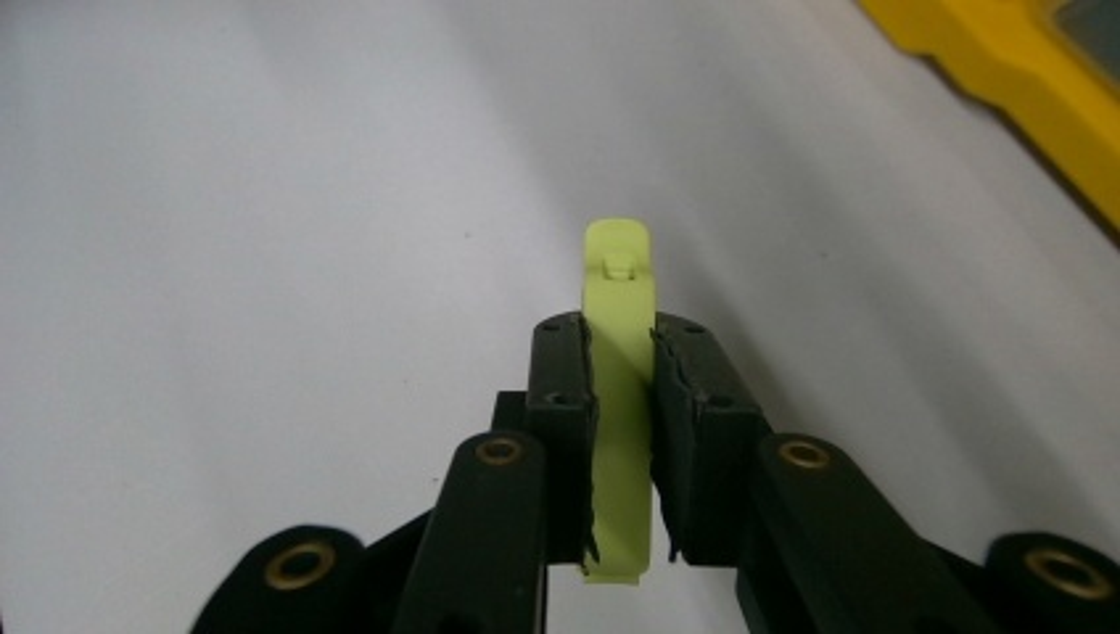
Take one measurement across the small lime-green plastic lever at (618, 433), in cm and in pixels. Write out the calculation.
Physical span ≈ 5.4 cm
Opposite edges: (618, 220), (618, 582)
Apparent span = 582 - 220 = 362 px
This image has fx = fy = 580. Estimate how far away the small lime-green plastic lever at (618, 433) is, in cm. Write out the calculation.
Distance from the camera = focal length × physical span / apparent span = 580 × 5.4 / 362 = 8.7 cm
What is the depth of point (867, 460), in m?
0.14
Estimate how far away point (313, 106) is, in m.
0.20
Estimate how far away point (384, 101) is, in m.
0.20
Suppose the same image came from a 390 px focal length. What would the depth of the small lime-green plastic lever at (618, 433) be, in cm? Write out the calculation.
Distance from the camera = focal length × physical span / apparent span = 390 × 5.4 / 362 = 5.8 cm
